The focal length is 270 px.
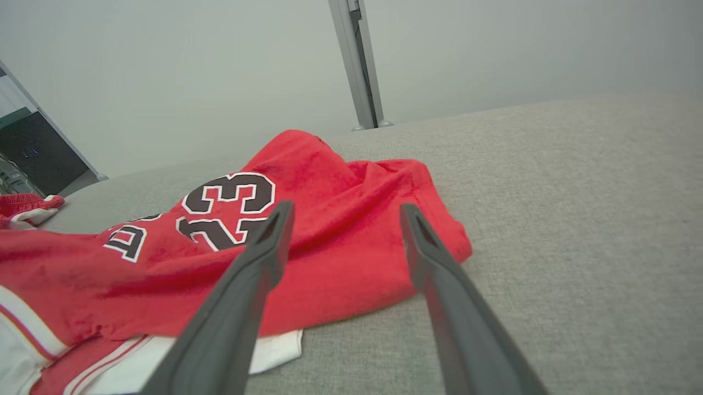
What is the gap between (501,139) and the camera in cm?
27.3

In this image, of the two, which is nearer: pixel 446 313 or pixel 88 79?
pixel 446 313

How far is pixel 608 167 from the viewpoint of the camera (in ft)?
0.677

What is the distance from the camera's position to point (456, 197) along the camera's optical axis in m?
0.217

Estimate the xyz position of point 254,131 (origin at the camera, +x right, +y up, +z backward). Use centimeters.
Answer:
(-26.3, 17.3, -73.0)

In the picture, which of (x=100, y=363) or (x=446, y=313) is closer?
(x=446, y=313)

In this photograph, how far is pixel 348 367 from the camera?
141mm

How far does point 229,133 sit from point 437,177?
67.1 centimetres

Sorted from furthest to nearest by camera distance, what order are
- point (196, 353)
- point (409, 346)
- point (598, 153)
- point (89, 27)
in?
point (89, 27)
point (598, 153)
point (409, 346)
point (196, 353)

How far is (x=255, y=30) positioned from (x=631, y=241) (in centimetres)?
68.4

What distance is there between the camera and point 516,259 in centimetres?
16.4

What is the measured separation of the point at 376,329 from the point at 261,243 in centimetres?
10.0

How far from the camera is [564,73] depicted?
528 millimetres

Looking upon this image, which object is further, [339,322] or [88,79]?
[88,79]

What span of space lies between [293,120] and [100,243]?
543 mm

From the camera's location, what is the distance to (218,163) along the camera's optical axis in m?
0.412

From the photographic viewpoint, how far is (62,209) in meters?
0.448

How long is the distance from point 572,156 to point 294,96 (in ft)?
1.890

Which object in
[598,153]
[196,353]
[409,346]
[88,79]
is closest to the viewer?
[196,353]

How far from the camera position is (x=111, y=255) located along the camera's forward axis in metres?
0.191

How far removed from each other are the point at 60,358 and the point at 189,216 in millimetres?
131

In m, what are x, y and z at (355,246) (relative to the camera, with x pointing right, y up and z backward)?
(0.003, -0.037, -0.193)

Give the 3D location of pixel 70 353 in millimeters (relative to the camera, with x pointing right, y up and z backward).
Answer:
(-202, -114, -178)
